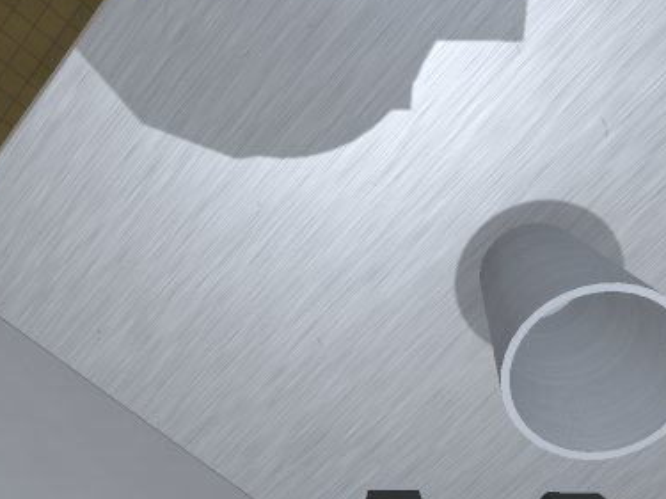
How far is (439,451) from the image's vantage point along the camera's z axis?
1.358 ft

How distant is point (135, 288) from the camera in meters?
0.384

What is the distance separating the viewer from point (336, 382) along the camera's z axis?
401 mm

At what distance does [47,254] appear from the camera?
379 millimetres

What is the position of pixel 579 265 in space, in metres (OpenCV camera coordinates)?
(0.086, 0.006, 0.303)

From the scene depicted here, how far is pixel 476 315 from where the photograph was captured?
1.282ft

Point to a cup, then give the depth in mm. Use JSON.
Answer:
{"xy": [585, 347], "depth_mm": 356}

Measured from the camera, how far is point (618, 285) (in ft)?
0.918

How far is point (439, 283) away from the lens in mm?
385

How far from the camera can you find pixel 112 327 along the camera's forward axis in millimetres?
391
